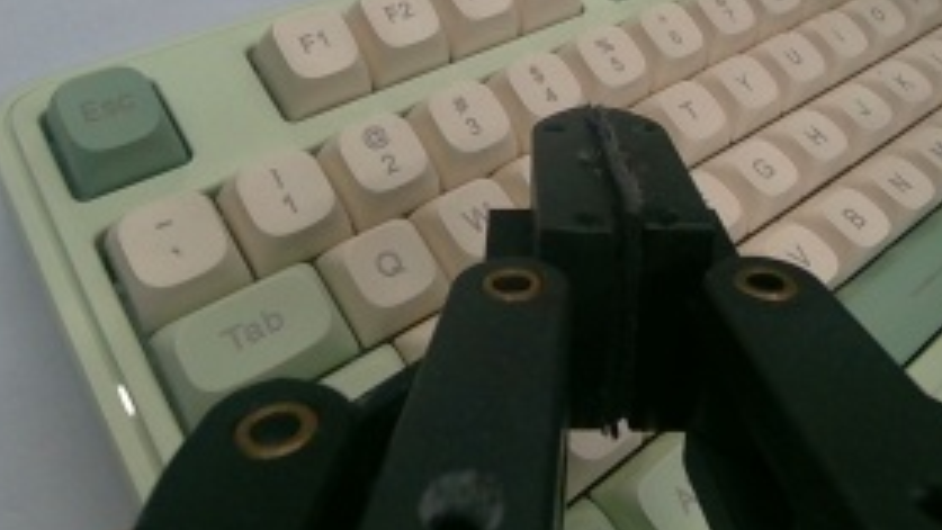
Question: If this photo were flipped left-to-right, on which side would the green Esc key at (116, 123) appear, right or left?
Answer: right

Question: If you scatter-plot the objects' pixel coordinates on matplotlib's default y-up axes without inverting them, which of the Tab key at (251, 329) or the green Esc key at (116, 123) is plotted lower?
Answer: the green Esc key

